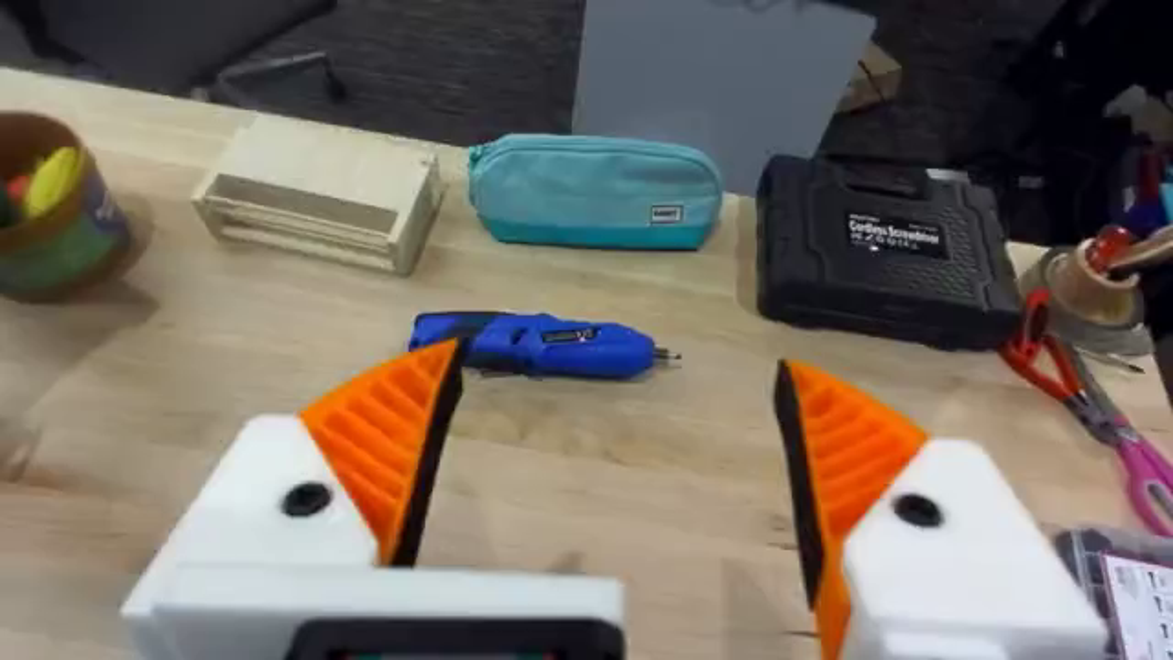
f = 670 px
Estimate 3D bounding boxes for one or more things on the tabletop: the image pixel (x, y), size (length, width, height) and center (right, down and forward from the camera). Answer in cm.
blue cordless screwdriver: [539, 343]; [21.1, 4.5, 4.5]; [-3.9, 1.9, 56.6] cm
black plastic tool case: [926, 261]; [22.5, 15.0, 6.5]; [26.7, -6.9, 62.8] cm
wooden box: [317, 189]; [19.5, 12.0, 5.3]; [-23.9, -12.5, 62.9] cm
teal pencil case: [587, 191]; [23.3, 5.4, 9.5]; [0.9, -12.1, 62.2] cm

